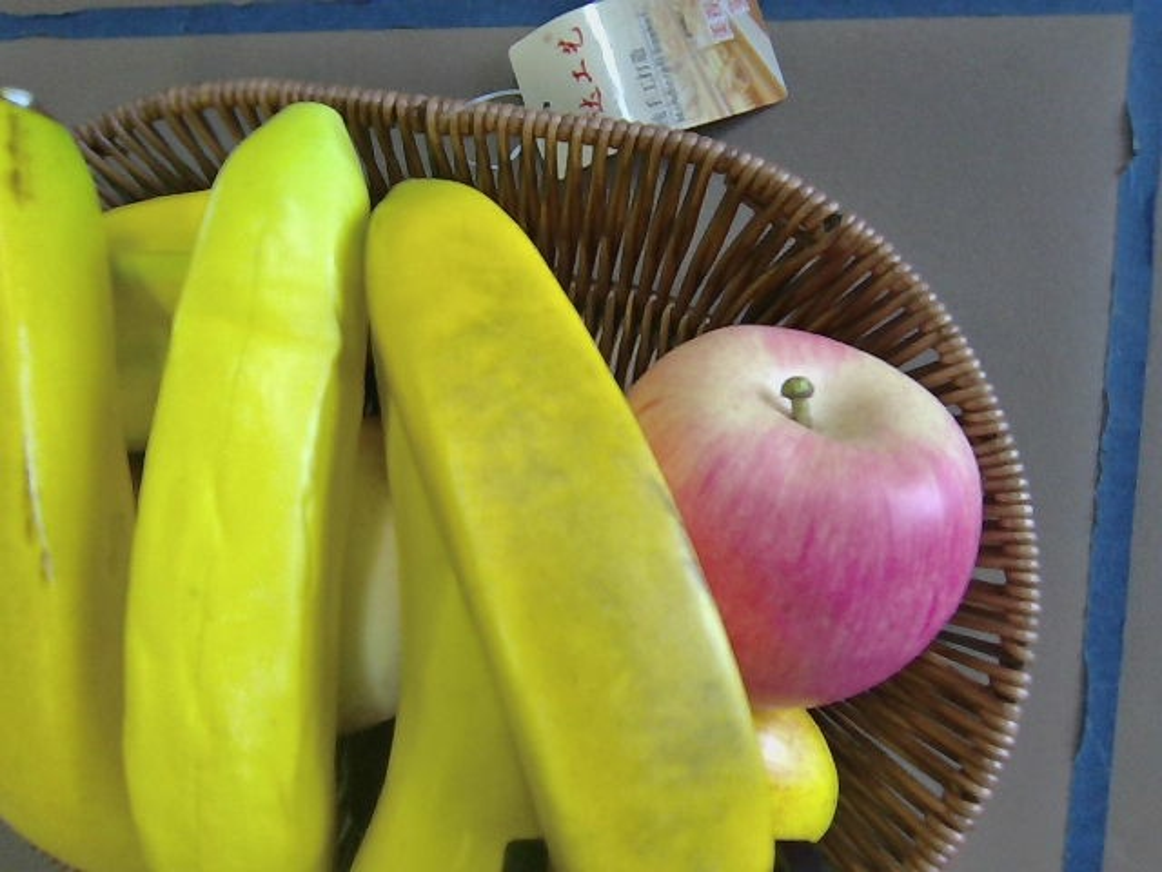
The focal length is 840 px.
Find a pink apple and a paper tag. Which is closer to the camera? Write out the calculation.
Pink apple: pixel (807, 520), depth ≈ 15.3 cm
Paper tag: pixel (650, 59), depth ≈ 23.7 cm
Comparison: 15.3 < 23.7
Closer: pink apple
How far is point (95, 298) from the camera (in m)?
0.18
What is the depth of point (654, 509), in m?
0.14
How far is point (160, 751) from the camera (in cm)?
15.0
